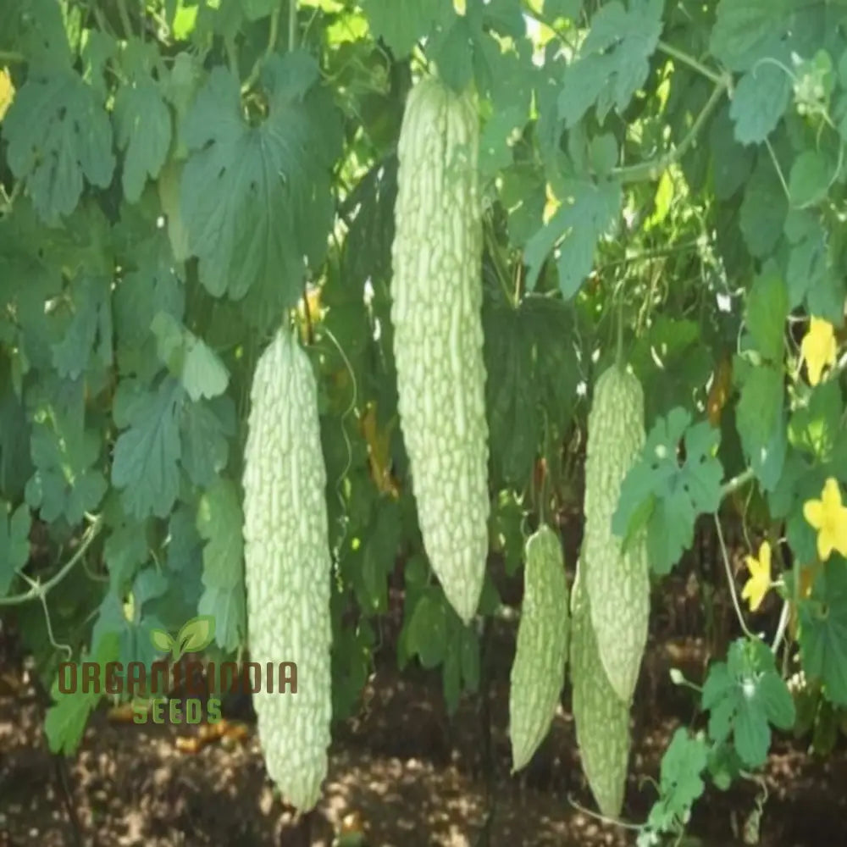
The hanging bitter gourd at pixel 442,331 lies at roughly 1.15 meters from the camera.
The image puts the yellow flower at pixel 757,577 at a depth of 1.24 meters.
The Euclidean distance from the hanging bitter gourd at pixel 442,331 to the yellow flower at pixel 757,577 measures 0.25 meters.
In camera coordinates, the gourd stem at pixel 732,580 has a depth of 1.33 meters.
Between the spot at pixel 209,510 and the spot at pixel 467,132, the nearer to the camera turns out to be the spot at pixel 467,132.
